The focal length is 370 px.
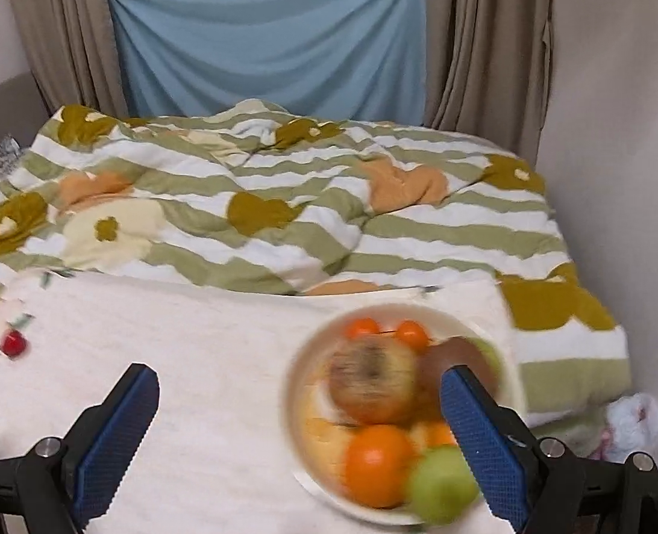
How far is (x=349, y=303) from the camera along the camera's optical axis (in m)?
0.405

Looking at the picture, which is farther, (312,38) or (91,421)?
(312,38)

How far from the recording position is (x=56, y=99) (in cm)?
122.5

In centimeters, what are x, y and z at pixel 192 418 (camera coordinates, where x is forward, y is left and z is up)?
(28.6, 11.6, -13.2)

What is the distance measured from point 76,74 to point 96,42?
0.614 feet

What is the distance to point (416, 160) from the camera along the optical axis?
100.6cm

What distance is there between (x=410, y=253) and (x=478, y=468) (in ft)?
2.202

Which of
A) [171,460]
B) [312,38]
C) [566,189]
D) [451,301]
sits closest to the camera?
[171,460]

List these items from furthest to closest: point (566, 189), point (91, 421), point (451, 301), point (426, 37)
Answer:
1. point (426, 37)
2. point (566, 189)
3. point (451, 301)
4. point (91, 421)

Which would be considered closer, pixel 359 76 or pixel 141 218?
pixel 141 218

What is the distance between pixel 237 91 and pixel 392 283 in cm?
122.5

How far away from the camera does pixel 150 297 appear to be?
391mm

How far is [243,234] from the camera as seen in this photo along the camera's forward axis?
0.762 m

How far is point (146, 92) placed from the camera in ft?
4.669

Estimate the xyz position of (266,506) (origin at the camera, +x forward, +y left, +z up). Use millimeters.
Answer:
(233, 43, -179)

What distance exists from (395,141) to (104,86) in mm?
1231

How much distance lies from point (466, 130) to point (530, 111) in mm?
277

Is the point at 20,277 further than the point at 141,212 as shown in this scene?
No

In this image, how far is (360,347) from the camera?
10.34 inches

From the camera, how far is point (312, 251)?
2.149ft

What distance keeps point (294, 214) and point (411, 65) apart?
3.121 feet

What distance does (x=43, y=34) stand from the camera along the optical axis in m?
1.015

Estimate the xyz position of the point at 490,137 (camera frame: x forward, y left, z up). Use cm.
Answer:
(131.1, -64.8, 51.0)
